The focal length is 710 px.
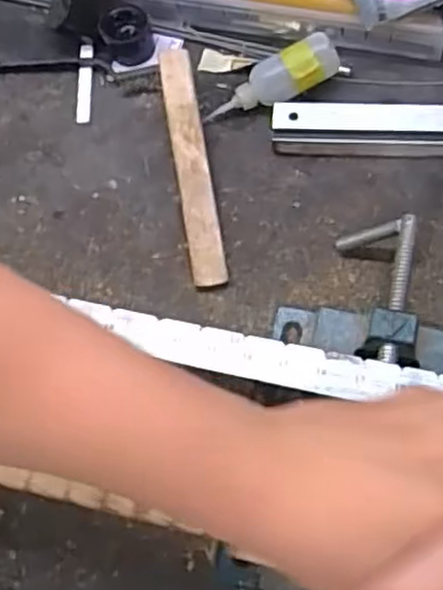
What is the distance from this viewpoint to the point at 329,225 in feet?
1.767

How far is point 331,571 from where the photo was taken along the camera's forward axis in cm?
34.3

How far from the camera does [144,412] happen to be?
1.056ft

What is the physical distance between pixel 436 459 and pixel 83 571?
25.4 cm

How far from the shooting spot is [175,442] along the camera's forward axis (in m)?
0.329

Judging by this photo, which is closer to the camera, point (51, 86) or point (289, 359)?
point (289, 359)

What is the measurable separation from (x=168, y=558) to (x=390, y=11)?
1.391 feet

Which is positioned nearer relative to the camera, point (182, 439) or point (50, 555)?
point (182, 439)

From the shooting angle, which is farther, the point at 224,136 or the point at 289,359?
the point at 224,136

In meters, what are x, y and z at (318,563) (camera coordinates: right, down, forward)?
(0.046, 0.126, 0.343)

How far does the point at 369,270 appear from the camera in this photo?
522mm

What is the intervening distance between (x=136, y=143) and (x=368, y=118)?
0.191 meters

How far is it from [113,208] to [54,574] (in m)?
0.261

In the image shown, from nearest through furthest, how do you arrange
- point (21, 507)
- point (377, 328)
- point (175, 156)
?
point (377, 328)
point (21, 507)
point (175, 156)

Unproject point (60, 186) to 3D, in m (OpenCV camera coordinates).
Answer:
(-0.129, -0.088, 0.578)

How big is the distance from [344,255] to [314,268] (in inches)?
0.99

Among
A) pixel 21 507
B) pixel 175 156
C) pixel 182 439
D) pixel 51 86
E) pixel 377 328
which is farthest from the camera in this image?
pixel 51 86

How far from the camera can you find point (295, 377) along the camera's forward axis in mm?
461

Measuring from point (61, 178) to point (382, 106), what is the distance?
0.870ft

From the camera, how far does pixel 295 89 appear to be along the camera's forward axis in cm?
55.7

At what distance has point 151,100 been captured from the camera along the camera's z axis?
0.595 metres

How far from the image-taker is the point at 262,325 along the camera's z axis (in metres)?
0.518

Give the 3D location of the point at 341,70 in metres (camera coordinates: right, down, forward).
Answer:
(0.100, -0.187, 0.570)
